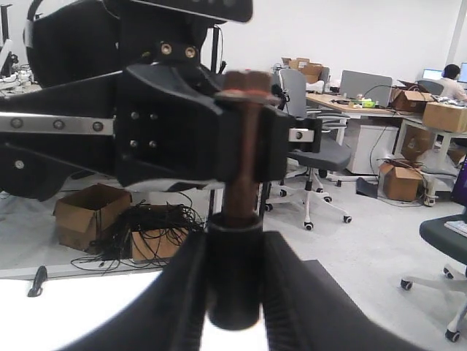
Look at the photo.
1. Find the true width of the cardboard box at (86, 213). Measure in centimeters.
33 cm
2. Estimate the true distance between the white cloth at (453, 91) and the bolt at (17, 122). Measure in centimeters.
424 cm
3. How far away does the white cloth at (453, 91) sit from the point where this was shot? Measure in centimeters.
364 cm
